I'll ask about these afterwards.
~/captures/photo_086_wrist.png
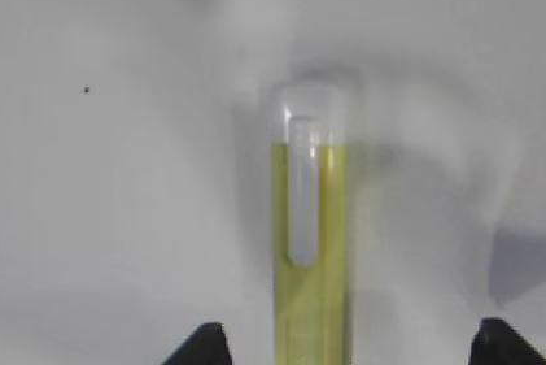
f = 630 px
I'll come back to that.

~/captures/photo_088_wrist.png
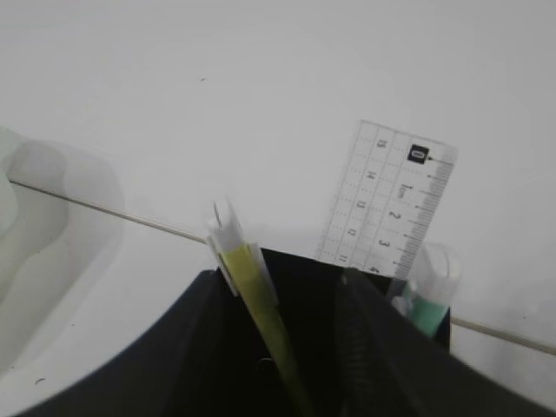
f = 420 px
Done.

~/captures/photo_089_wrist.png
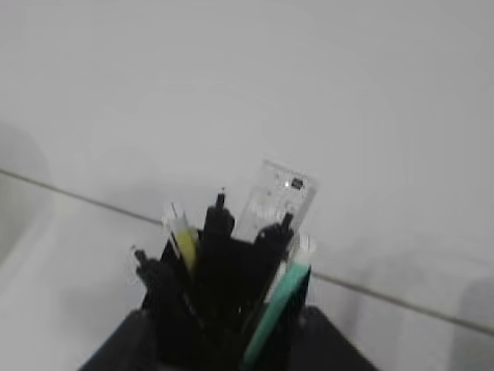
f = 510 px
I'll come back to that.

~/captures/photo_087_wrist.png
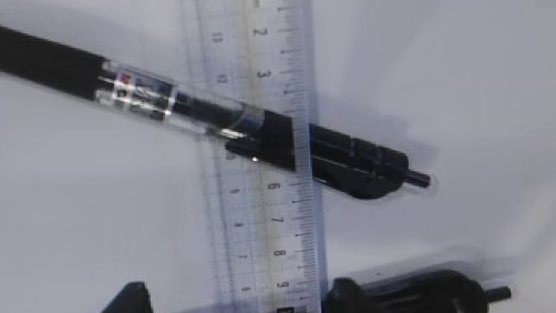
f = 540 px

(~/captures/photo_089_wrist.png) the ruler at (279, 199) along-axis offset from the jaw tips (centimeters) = 13
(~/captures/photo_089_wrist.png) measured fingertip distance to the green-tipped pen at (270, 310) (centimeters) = 15
